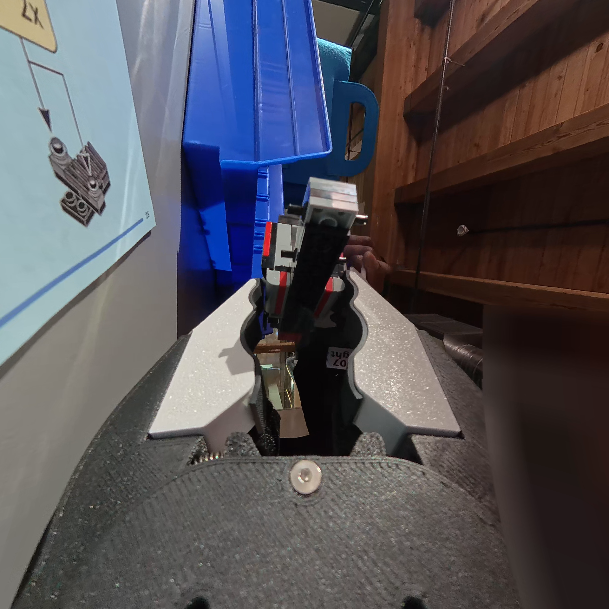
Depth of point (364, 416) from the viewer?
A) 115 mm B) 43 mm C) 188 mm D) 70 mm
D

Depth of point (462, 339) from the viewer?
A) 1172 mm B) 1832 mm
B

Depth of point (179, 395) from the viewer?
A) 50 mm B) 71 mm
B

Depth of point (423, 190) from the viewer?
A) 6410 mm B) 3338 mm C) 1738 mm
B

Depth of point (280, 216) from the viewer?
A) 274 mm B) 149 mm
B

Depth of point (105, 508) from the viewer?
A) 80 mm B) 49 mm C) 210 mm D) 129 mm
B

